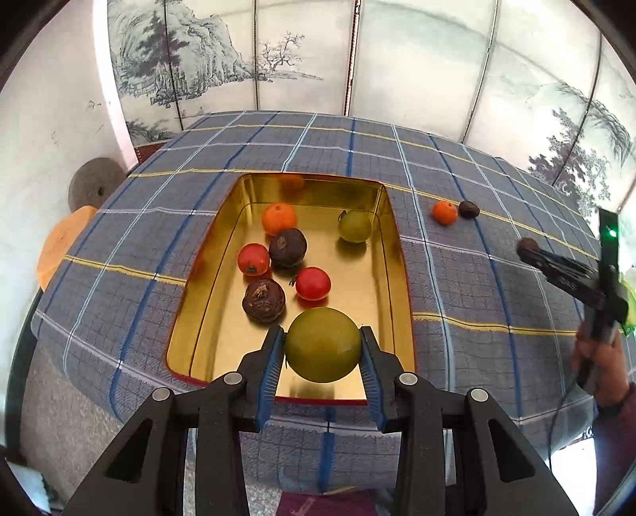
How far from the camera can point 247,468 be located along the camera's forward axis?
0.134m

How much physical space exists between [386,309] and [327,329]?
137mm

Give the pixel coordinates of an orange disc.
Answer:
(59, 246)

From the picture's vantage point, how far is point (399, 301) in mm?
198

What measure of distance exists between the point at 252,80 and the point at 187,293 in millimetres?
1164

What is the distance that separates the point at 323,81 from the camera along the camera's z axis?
0.753 meters

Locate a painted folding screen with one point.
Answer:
(278, 59)

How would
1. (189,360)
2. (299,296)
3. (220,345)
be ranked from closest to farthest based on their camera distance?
1. (189,360)
2. (220,345)
3. (299,296)

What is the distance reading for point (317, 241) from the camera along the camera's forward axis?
273 millimetres

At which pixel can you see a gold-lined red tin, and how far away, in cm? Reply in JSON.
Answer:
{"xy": [399, 278], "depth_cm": 20.4}

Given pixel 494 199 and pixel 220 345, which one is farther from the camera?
pixel 494 199

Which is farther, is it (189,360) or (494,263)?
(494,263)

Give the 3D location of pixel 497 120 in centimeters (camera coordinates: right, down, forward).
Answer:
(70.6, -58.7, 63.2)

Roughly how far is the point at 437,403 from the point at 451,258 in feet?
0.826

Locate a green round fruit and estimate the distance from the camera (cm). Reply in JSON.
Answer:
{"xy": [322, 345], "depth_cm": 10.0}

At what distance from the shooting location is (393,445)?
0.482ft

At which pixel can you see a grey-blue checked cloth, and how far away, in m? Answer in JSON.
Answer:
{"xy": [477, 301], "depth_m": 0.235}

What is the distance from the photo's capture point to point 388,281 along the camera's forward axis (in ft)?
0.787

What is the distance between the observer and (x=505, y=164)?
50.7cm

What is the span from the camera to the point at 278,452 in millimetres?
143

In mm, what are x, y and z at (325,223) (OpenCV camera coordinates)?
(8, -55, 291)

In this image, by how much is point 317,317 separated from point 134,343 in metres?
0.205
